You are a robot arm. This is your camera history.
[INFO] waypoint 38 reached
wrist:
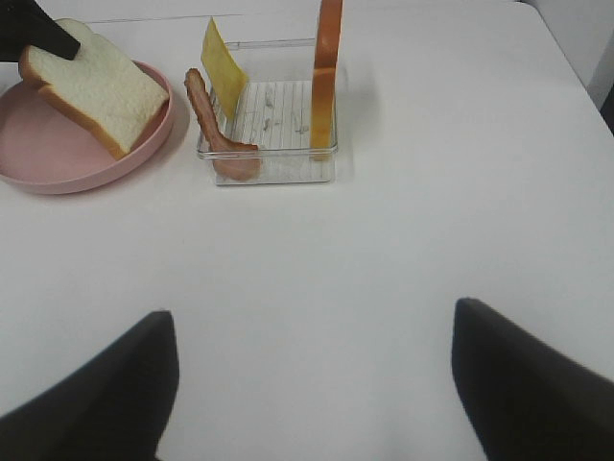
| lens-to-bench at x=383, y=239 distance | 427 mm |
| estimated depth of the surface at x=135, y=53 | 646 mm |
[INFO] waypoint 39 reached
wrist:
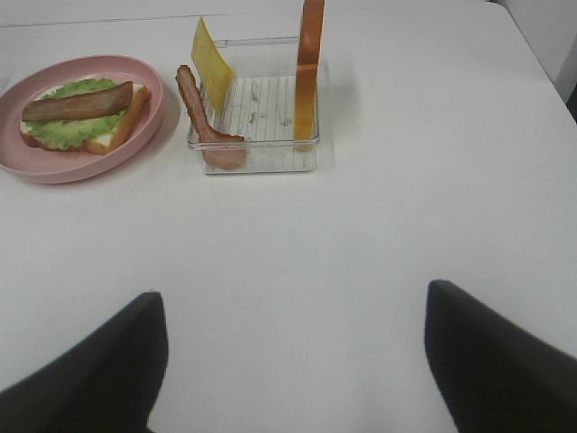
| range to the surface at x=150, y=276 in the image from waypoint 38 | 419 mm |
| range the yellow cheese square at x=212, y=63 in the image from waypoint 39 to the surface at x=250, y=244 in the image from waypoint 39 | 239 mm |
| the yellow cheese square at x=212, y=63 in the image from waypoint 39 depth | 536 mm |
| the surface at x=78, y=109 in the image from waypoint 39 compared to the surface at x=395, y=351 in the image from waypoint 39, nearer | the surface at x=395, y=351 in the image from waypoint 39 |
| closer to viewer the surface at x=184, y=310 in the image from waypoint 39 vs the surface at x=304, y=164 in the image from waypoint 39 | the surface at x=184, y=310 in the image from waypoint 39 |
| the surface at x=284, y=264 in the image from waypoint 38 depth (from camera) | 417 mm |
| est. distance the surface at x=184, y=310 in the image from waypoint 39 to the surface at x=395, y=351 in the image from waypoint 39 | 175 mm |
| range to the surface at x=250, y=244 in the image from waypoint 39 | 421 mm |
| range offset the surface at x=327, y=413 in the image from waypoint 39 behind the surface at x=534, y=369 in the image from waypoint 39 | 247 mm |
